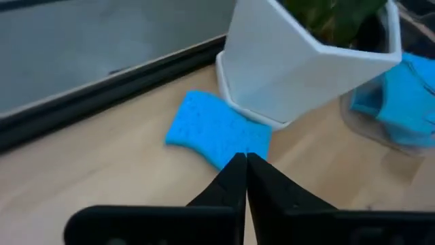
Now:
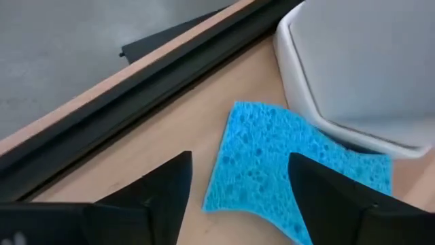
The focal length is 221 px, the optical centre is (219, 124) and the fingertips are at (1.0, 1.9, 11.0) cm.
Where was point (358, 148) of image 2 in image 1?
[253, 121]
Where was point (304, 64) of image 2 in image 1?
[227, 74]
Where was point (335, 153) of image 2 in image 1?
[240, 121]
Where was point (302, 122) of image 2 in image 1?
[223, 104]
